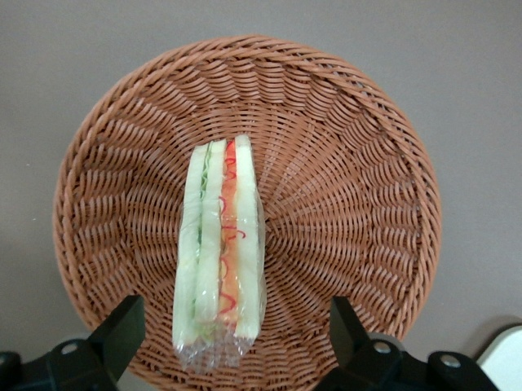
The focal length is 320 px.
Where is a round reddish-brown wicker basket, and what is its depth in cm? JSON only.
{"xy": [342, 163], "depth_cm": 27.0}
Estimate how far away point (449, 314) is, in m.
0.310
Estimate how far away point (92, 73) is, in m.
0.271
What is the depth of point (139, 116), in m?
0.239
